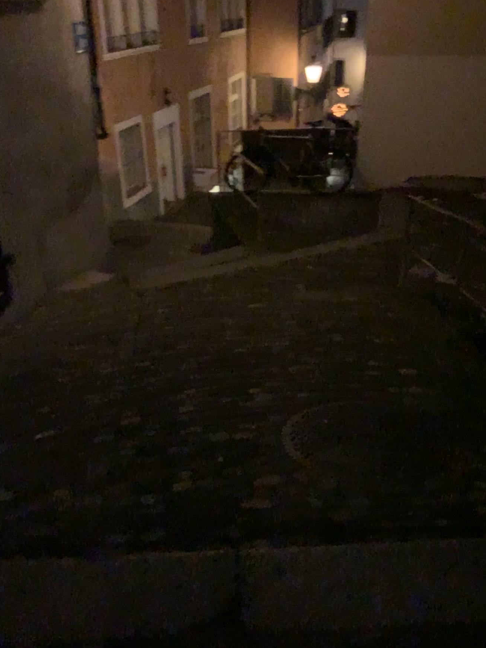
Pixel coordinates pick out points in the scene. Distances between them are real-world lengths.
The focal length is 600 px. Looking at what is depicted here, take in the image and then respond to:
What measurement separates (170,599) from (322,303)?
3227mm

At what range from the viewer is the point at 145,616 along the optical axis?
1650mm

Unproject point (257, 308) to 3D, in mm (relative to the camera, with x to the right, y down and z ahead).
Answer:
(114, -120, 4637)

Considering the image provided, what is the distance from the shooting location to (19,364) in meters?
3.61

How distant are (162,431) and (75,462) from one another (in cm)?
42

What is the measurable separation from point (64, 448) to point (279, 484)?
99 cm

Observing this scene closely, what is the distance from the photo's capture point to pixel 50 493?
7.56ft

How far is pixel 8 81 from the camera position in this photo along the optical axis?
4369 mm

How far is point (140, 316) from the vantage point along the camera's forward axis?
455 centimetres

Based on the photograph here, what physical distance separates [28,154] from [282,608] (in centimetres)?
417

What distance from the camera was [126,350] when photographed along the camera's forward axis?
386 cm

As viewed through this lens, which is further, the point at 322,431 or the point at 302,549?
the point at 322,431

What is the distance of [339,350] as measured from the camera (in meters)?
3.68

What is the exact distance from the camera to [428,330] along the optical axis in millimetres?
3985

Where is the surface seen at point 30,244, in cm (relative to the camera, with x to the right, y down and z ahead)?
(-169, -64, 475)

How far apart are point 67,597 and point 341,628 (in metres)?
0.76

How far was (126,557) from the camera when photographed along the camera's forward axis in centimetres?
186

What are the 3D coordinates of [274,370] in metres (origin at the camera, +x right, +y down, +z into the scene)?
(0.18, 0.26, 3.44)

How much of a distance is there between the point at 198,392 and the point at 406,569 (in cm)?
163
